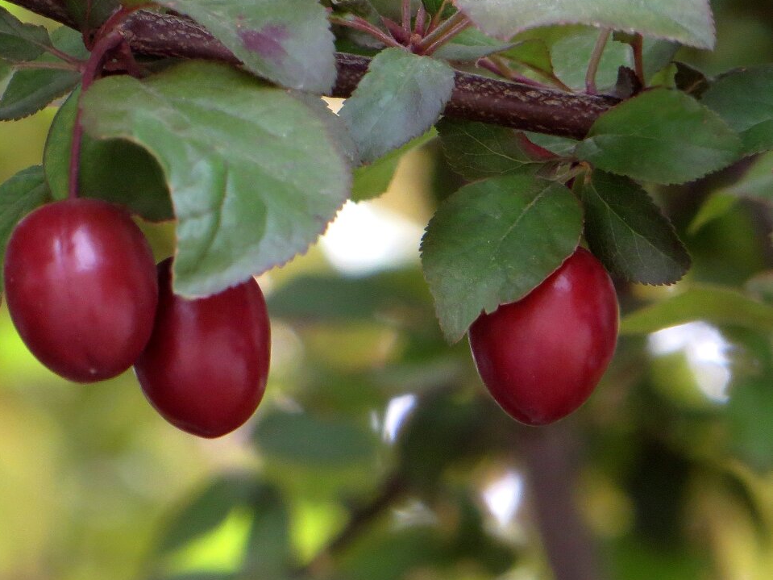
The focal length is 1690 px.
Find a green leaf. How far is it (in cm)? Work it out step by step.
Location: (229, 167)
Edge pixels: (109, 77), (313, 240)
Size in pixels = sqrt((313 - 109)^2 + (240 - 77)^2) = 261 px
Physical size ≈ 3.7 cm
Distance from the camera = focal length * physical size / size in pixels = 1690 * 3.7 / 261 = 24.0 cm
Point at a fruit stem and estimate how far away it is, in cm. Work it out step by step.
Location: (88, 78)
Edge pixels: (67, 195), (121, 6)
Size in pixels = sqrt((121 - 67)^2 + (195 - 6)^2) = 197 px
Physical size ≈ 3.0 cm
Distance from the camera = focal length * physical size / size in pixels = 1690 * 3.0 / 197 = 25.7 cm
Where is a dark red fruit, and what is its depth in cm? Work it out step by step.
Location: (81, 288)
Edge pixels: (63, 201), (100, 379)
Size in pixels = sqrt((100 - 63)^2 + (379 - 201)^2) = 182 px
Physical size ≈ 2.7 cm
Distance from the camera = focal length * physical size / size in pixels = 1690 * 2.7 / 182 = 25.1 cm
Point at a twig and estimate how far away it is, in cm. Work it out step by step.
Location: (596, 61)
Edge pixels: (588, 92), (604, 29)
Size in pixels = sqrt((604 - 588)^2 + (92 - 29)^2) = 65 px
Physical size ≈ 1.2 cm
Distance from the camera = focal length * physical size / size in pixels = 1690 * 1.2 / 65 = 31.2 cm
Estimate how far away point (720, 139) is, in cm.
26.2
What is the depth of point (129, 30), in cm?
26.5
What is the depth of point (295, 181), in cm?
23.5
